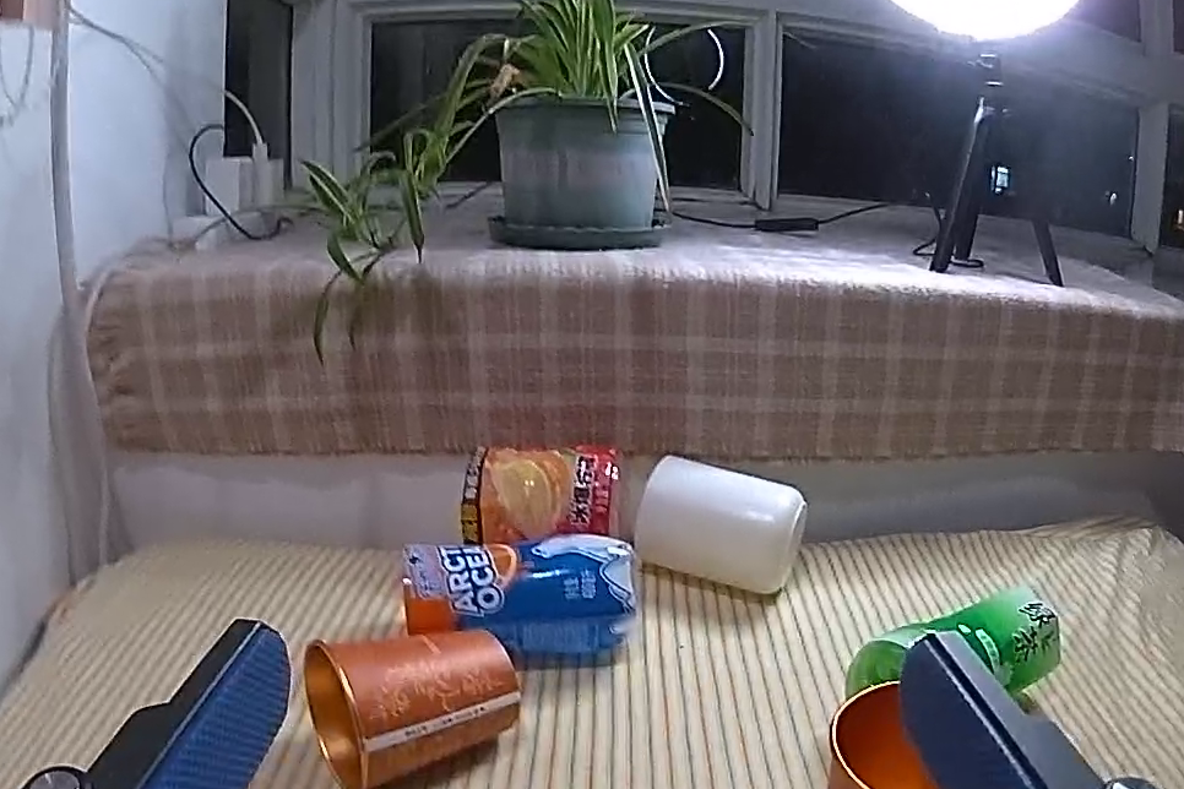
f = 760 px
**If I drag the red-orange cup near <402, 705> straight away from the white cup near <729, 527>, which way does it move in the image, right or left?**
left

**Drawing a vertical line through the white cup near <729, 527>, how many of the red-orange cup near <402, 705> and the white cup near <729, 527> lie strictly to its right in the picture: one or none?**
none

